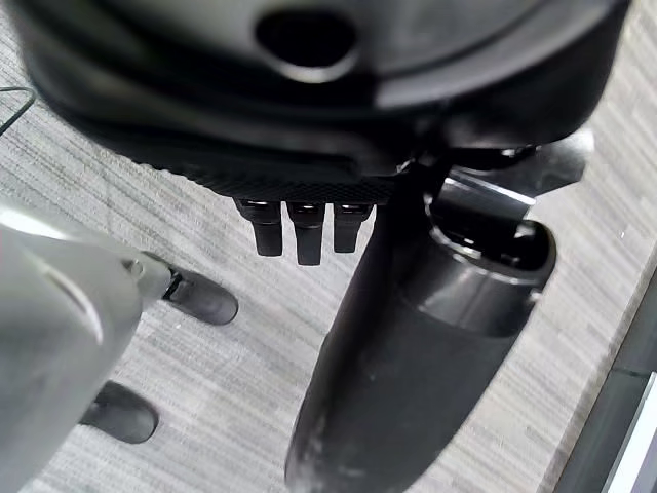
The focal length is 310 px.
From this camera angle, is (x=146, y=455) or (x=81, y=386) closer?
(x=81, y=386)

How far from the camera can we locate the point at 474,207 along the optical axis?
2.48 inches

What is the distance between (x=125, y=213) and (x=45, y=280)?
420 mm

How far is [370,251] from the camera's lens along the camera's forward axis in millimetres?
77

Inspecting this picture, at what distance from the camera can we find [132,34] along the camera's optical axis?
0.04 meters

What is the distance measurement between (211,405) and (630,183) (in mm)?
1140

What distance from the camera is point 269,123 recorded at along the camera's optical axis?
0.173 feet

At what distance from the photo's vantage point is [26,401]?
0.467 feet

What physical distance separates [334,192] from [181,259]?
53.1 cm

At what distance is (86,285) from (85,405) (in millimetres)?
80

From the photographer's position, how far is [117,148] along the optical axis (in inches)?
2.33

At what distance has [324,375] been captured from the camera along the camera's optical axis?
87 mm

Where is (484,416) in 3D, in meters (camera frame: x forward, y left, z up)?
(0.699, -0.316, -0.354)

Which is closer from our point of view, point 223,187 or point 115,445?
point 223,187

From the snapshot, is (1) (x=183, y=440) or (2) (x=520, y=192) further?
(1) (x=183, y=440)

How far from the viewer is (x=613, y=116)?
81.3 centimetres

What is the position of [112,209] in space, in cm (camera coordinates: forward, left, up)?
(51.2, 38.0, 8.2)

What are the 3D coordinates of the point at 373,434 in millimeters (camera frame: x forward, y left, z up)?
(79, -8, -45)

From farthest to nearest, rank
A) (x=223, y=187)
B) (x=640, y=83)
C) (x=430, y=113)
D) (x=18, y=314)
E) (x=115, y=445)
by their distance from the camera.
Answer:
(x=640, y=83)
(x=115, y=445)
(x=18, y=314)
(x=223, y=187)
(x=430, y=113)

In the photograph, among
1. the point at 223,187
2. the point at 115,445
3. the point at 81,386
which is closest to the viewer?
the point at 223,187

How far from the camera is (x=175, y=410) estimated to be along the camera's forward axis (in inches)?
20.93

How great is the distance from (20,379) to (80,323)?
0.154 ft

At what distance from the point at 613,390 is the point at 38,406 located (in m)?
1.02
